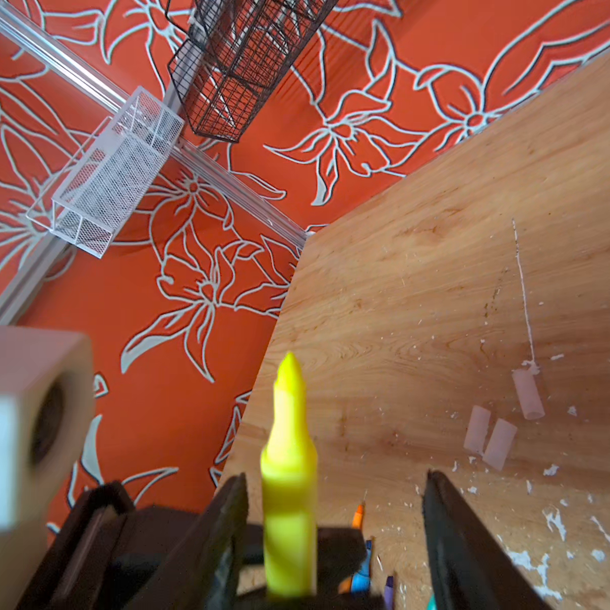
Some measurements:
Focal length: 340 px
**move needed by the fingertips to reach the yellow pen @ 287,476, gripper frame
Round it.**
Left: 1 cm; up: 1 cm; back: 0 cm.

